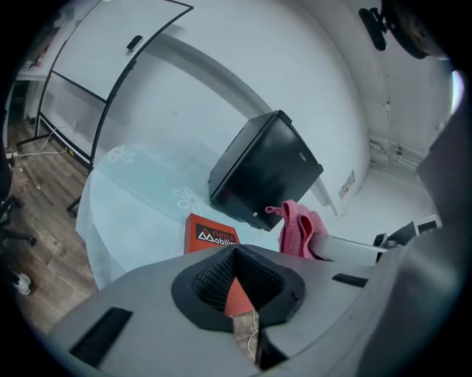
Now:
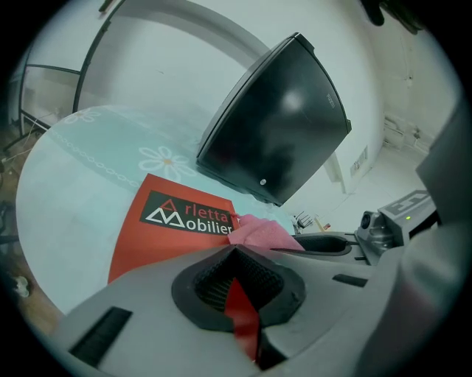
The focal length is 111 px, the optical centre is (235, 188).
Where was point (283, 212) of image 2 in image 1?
[272, 235]
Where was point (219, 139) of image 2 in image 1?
[227, 188]
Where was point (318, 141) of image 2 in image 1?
[294, 184]
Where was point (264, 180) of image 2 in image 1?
[256, 213]
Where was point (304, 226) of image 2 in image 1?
hidden
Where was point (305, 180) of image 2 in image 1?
hidden
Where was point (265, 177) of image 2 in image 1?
[257, 210]
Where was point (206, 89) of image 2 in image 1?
[212, 132]
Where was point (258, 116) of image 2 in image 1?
[252, 174]
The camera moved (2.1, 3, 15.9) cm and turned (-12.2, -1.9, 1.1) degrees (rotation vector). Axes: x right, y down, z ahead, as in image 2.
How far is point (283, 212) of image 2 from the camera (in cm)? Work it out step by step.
Match in image 1: (272, 235)
Lens distortion: small
Corrected for the turn = (272, 235) rotated by (12.2, 1.9, -1.1) degrees = (274, 209)
Parallax in x = 274 − 283 = -9 px, too small to triangulate
Estimated depth ≈ 49.0 cm
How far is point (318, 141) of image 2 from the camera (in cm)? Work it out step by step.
Match in image 1: (294, 184)
Lens distortion: too large to triangulate
Estimated depth ≈ 29.8 cm
